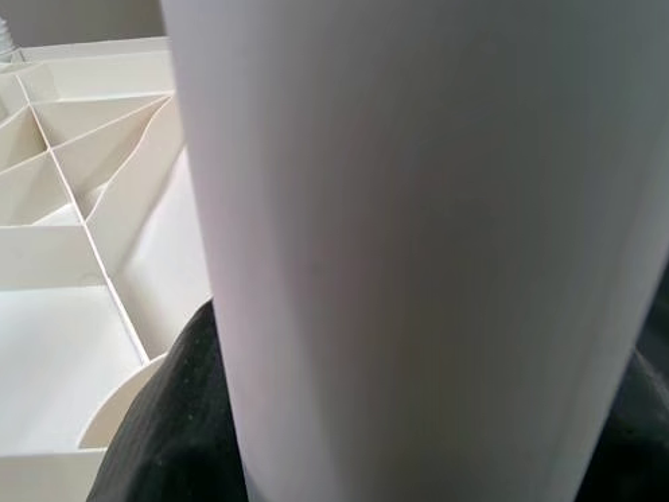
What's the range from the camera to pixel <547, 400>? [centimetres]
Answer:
6.0 centimetres
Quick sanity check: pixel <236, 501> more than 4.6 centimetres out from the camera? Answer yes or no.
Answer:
yes
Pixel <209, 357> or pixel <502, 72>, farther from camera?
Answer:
pixel <209, 357>
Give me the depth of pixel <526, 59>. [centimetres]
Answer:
4.3 centimetres
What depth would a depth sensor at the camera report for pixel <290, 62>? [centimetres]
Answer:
4.6 centimetres
